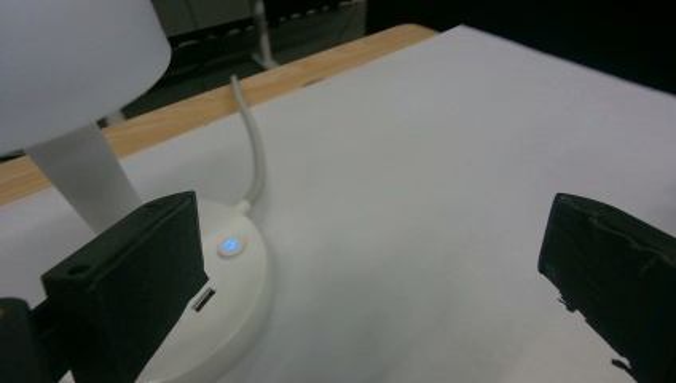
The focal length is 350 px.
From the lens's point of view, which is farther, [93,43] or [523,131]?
[523,131]

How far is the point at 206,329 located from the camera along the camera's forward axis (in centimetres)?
16.7

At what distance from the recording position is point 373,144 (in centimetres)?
31.4

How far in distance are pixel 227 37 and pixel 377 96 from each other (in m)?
1.930

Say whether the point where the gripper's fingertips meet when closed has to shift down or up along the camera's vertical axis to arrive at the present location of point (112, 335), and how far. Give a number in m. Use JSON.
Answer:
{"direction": "down", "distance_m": 0.018}

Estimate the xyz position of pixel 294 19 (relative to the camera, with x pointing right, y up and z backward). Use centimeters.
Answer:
(-28.8, 112.5, -225.7)

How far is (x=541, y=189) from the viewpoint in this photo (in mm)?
271

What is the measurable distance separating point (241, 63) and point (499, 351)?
2.041 m

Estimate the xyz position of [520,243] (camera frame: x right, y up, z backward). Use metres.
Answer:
(0.124, -0.035, -0.235)

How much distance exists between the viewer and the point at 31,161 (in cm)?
34.0

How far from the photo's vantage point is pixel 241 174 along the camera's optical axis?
28.8 centimetres

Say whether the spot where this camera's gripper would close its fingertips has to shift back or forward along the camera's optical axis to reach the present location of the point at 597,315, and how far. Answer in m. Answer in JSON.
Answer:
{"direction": "back", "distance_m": 0.042}

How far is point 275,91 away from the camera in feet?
1.379

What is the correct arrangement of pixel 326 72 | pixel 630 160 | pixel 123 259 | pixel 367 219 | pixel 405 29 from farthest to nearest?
pixel 405 29
pixel 326 72
pixel 630 160
pixel 367 219
pixel 123 259

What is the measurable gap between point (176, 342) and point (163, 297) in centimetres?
10.8

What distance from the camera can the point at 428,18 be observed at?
0.973m

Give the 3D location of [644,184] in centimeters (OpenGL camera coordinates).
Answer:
(24.4, 0.6, -27.3)

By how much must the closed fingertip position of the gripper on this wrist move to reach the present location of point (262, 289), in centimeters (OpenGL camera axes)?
(-5.0, -4.4, -7.0)

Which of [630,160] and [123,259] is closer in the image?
[123,259]

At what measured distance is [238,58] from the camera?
198.9cm

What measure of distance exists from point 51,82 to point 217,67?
2.034m

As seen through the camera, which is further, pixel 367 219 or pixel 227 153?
pixel 227 153

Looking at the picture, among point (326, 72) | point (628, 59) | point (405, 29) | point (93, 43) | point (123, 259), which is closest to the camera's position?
point (123, 259)

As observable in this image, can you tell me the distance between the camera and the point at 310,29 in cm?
218.5

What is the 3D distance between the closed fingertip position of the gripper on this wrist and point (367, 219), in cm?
14.0

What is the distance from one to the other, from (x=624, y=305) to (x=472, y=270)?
0.528 feet

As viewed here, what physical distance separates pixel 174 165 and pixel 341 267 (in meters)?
0.178
